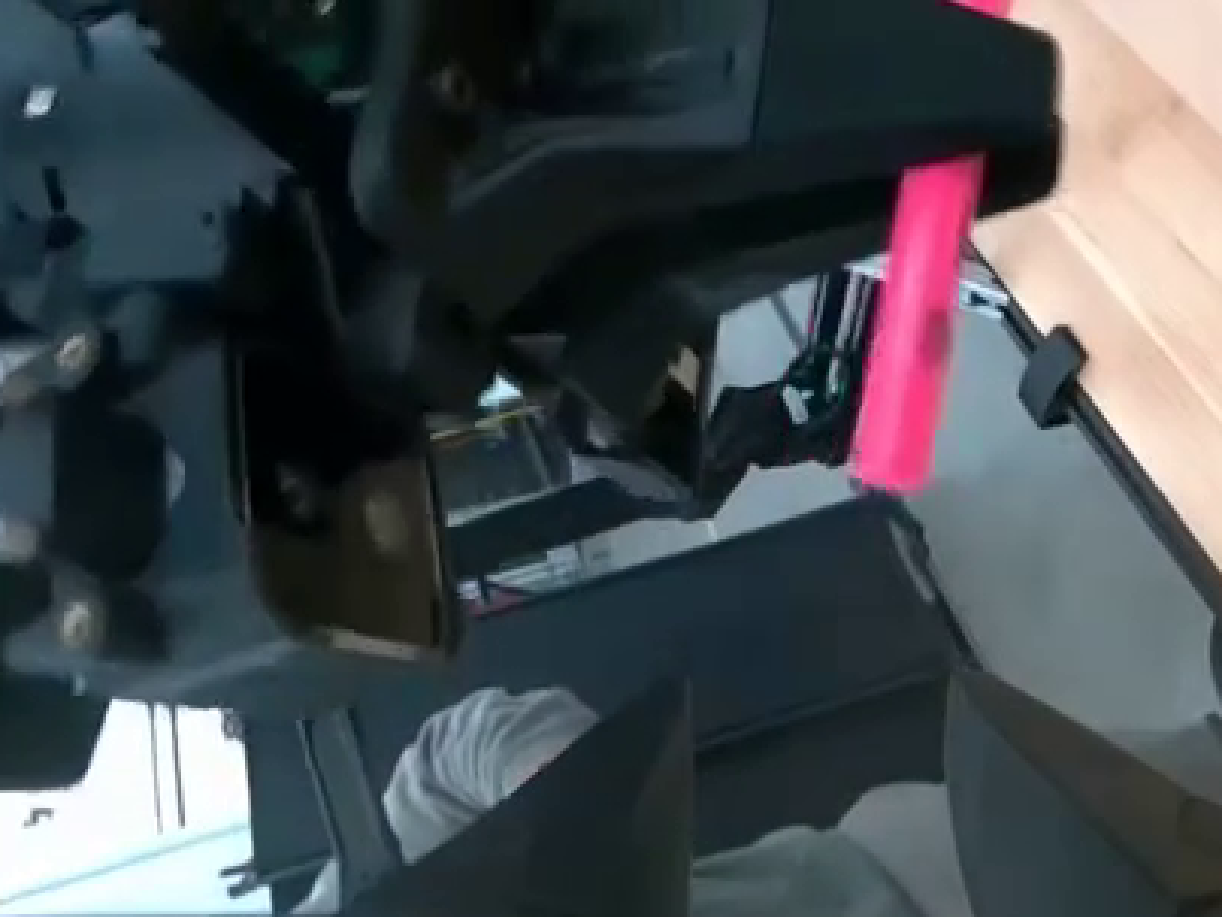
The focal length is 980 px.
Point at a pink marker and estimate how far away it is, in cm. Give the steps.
Pixel: (893, 458)
Endpoints: (886, 488), (944, 163)
Size in the image = sqrt((944 - 886)^2 + (488 - 163)^2) = 330 px
Actual size: about 4.1 cm
Depth = focal length * actual size / size in the image = 980 * 4.1 / 330 = 12.2 cm
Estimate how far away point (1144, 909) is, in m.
0.065
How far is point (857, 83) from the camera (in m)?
0.115
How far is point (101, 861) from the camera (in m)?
2.166
